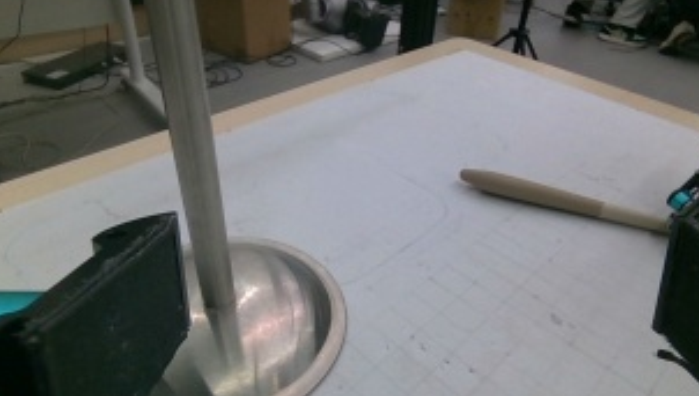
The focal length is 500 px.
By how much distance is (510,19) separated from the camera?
10.128 feet

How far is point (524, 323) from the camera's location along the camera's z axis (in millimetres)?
312

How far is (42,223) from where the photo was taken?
1.239ft

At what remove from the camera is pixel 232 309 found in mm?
301

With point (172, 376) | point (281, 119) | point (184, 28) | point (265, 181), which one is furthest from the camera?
point (281, 119)

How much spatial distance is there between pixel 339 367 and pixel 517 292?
13.3 cm

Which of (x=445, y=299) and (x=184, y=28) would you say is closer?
(x=184, y=28)

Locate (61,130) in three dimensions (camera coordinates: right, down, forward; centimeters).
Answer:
(-97.5, -22.7, 174.2)

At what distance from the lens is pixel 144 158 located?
0.457m

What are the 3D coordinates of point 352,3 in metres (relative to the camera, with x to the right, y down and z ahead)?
(0.020, -0.958, 2.497)

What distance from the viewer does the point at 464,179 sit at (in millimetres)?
432

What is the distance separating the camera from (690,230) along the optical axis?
80 millimetres

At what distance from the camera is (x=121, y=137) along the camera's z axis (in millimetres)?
1721

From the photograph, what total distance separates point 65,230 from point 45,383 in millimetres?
362

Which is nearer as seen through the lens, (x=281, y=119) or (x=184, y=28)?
(x=184, y=28)

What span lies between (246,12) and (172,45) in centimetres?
212.6

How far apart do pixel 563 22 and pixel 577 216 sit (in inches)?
130.10

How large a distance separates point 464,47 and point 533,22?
9.264ft

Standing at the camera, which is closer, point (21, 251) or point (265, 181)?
point (21, 251)

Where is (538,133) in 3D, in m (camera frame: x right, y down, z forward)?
(0.201, -0.069, 0.527)

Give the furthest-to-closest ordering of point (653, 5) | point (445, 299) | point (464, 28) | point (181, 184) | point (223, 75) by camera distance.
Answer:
point (653, 5) > point (464, 28) > point (223, 75) > point (445, 299) > point (181, 184)

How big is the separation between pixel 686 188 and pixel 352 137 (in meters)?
0.290

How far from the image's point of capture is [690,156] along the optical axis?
1.651ft
